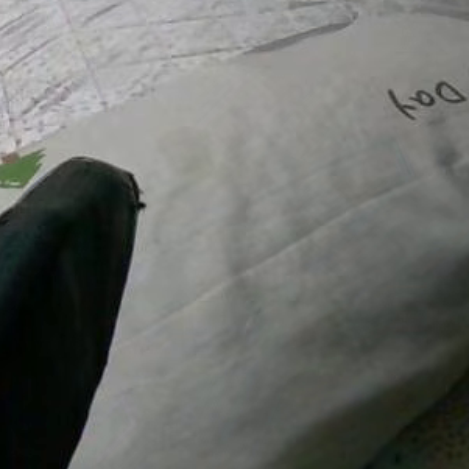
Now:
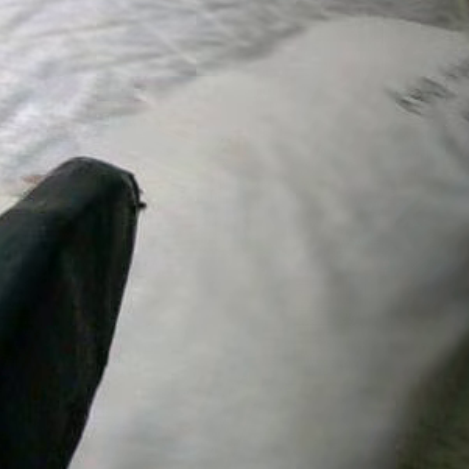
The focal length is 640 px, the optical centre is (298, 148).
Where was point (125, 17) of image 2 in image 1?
[201, 13]
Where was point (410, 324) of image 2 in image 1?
[324, 355]
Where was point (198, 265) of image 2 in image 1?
hidden
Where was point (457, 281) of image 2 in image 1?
[410, 313]
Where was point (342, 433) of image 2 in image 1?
[192, 466]
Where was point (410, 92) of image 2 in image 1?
[416, 95]
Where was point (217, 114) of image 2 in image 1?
[190, 104]
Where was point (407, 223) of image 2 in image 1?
[356, 239]
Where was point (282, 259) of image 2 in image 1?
[190, 261]
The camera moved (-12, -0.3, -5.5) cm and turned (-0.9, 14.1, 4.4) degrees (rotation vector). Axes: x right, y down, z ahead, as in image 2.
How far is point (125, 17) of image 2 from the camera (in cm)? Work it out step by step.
Match in image 1: (201, 13)
Lens distortion: small
Without the rotation = (201, 13) rotated by (0.9, -14.1, -4.4) degrees = (18, 7)
Parallax in x = 18 - 125 = -107 px
Pixels from centre = 18 - 298 = -280 px
Depth = (focal length · move right - pixels from centre · move ahead) / parallax = (640 · (-12) - (-280) · (-5.5)) / (-107) = (-7680 - 1540) / (-107) = -9220 / (-107) = 86.2 cm
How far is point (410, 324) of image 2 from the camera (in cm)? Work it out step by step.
Match in image 1: (324, 355)
Lens distortion: small
Without the rotation = (324, 355) rotated by (0.9, -14.1, -4.4) degrees = (181, 351)
Parallax in x = 181 - 410 = -229 px
Pixels from centre = 181 - 298 = -117 px
Depth = (focal length · move right - pixels from centre · move ahead) / parallax = (640 · (-12) - (-117) · (-5.5)) / (-229) = (-7680 - 643.5) / (-229) = -8323.5 / (-229) = 36.3 cm
